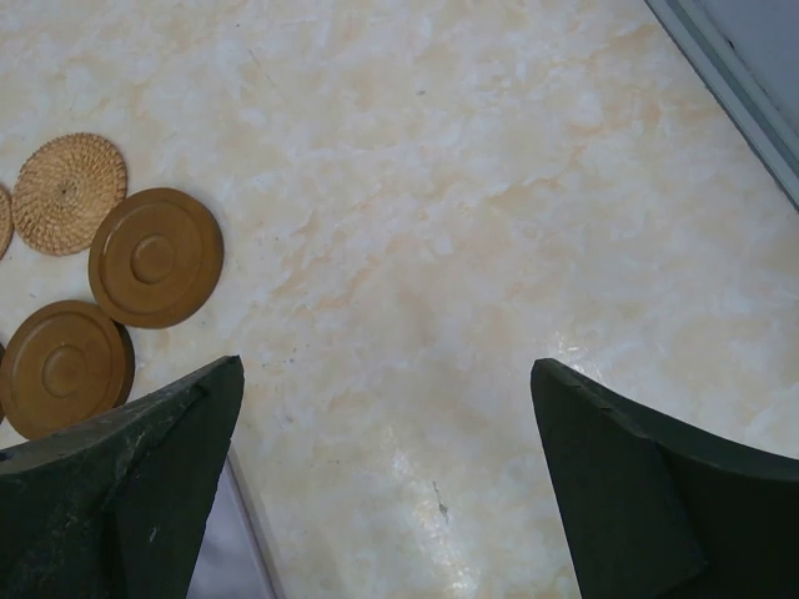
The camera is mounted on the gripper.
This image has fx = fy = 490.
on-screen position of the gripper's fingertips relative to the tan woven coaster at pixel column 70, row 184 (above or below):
below
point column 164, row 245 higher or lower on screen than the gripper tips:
higher
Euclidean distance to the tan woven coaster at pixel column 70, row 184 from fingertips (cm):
38.5
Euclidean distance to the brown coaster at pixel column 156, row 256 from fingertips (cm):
29.3
